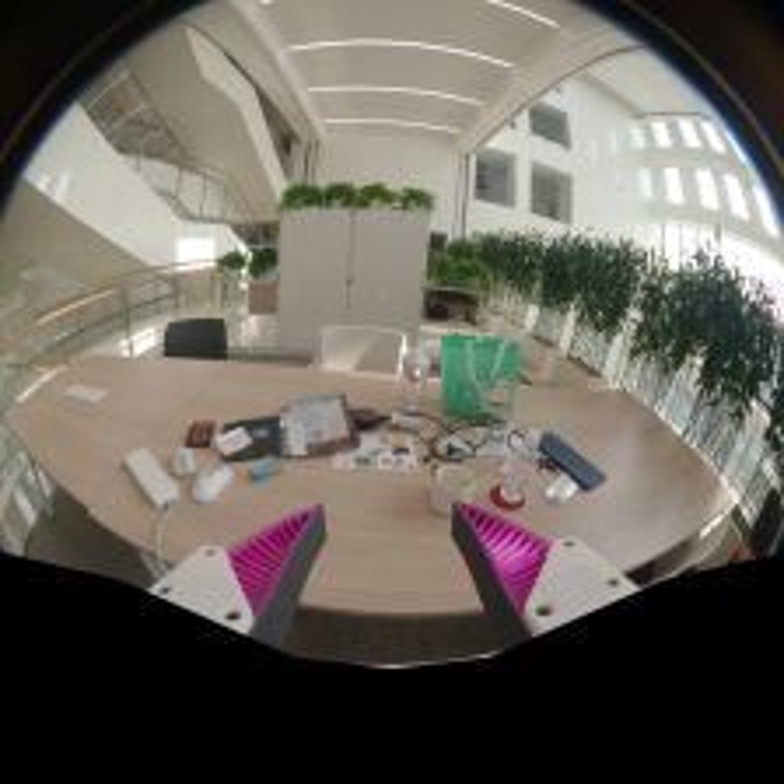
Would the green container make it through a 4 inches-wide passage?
Nope.
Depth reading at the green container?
36.3 inches.
